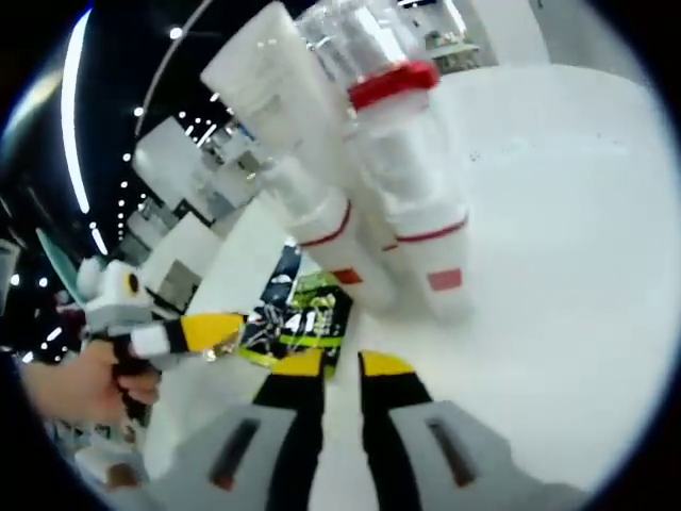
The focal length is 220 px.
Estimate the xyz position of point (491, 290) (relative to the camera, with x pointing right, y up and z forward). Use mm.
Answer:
(93, -24, 115)

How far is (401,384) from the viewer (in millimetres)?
76

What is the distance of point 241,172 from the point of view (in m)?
3.125

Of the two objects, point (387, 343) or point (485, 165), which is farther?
point (485, 165)

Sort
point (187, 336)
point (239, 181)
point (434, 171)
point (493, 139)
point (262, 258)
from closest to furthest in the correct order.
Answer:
point (434, 171)
point (187, 336)
point (493, 139)
point (262, 258)
point (239, 181)

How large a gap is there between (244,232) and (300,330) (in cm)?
30.0

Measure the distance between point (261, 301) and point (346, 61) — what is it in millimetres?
225

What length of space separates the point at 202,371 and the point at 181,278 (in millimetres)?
1699

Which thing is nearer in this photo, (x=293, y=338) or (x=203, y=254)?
(x=293, y=338)

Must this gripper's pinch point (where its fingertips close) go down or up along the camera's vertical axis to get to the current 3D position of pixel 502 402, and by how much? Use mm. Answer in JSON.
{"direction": "down", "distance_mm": 22}

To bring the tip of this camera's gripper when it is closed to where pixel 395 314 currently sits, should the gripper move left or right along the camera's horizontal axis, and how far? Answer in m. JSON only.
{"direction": "right", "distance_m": 0.025}

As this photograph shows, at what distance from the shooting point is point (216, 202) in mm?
3464

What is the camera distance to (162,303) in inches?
43.29

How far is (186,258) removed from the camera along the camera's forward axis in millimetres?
1470

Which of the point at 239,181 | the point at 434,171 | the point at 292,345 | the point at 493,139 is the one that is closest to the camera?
the point at 434,171

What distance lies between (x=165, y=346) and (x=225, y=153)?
3.462m

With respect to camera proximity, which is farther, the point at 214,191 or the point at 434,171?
the point at 214,191

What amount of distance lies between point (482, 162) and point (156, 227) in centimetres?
516.4

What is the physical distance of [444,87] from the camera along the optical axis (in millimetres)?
399

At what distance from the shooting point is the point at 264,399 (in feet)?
0.212

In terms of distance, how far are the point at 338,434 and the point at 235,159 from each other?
3.391m

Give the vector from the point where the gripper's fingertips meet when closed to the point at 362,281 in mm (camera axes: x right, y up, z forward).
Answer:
(0, 39, -6)

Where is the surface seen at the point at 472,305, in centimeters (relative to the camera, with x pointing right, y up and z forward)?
(8.0, -3.2, 11.6)

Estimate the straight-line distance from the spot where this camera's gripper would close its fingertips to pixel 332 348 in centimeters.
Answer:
3.1

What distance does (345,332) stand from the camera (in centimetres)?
15.4

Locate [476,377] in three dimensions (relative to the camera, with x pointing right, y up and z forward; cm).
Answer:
(7.2, -6.7, 8.9)

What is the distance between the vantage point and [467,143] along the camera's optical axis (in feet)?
0.706
